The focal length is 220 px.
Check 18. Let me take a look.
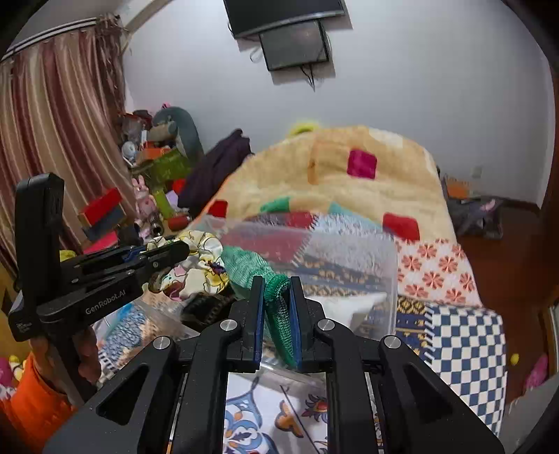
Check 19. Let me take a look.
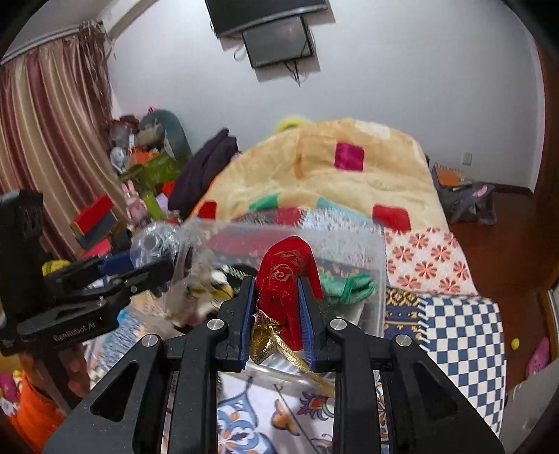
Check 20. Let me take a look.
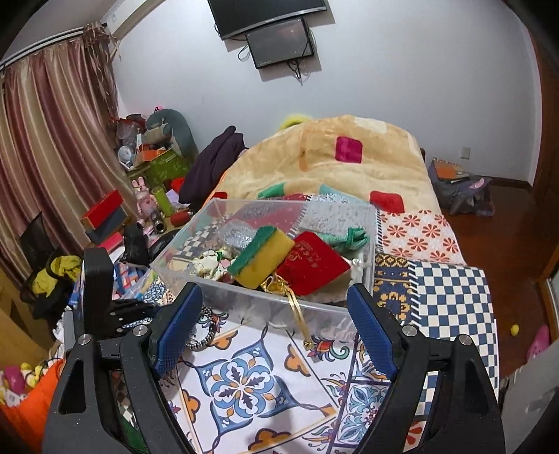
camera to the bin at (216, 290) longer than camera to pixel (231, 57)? No
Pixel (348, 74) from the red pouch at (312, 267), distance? 55.5 inches
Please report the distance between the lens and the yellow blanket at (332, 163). 24.2 inches
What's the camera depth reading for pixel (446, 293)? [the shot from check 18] 9.9 inches
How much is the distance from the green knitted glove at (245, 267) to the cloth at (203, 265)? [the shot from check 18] 2.2 inches
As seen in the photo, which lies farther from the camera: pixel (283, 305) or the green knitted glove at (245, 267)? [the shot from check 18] The green knitted glove at (245, 267)
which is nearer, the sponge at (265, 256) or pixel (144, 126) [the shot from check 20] The sponge at (265, 256)
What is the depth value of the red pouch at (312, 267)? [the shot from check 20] 8.0 inches
